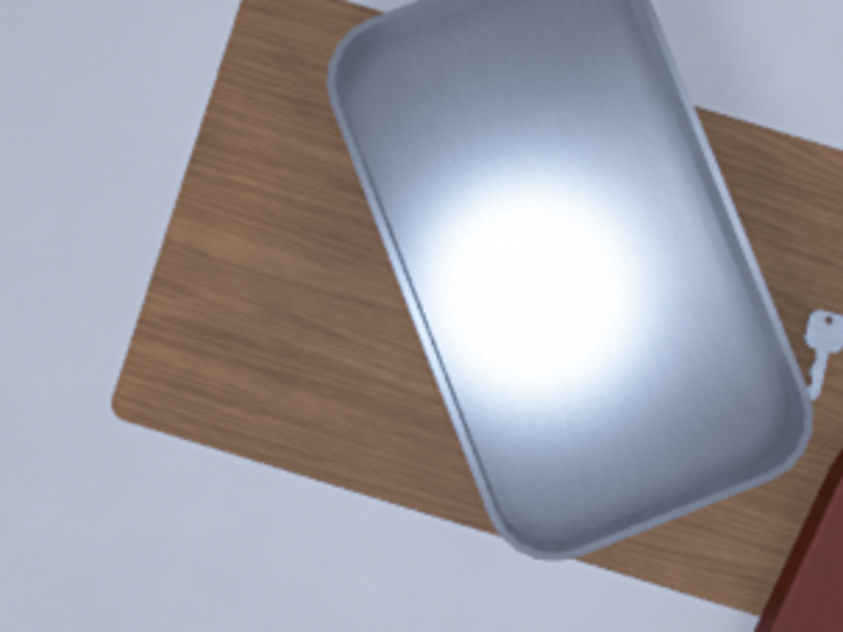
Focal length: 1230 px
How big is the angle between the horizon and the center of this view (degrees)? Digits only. 86
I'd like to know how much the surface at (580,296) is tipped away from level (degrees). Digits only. 0
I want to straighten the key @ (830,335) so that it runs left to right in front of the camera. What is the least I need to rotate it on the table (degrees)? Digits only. 77
